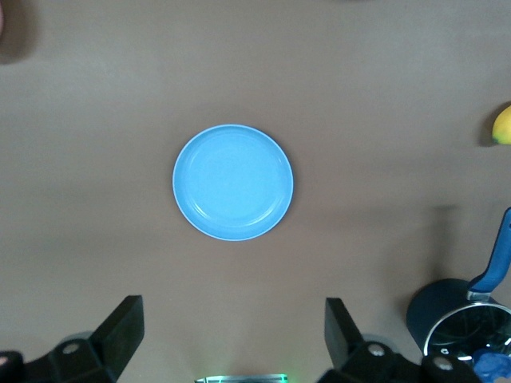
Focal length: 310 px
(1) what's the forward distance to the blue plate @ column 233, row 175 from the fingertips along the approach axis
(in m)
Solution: 0.369m
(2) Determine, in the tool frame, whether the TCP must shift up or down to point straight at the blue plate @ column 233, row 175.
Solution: up
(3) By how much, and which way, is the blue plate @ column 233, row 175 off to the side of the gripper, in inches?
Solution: 1.0in left
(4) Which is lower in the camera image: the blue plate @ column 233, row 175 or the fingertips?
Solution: the fingertips
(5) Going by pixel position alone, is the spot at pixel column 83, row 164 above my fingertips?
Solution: yes
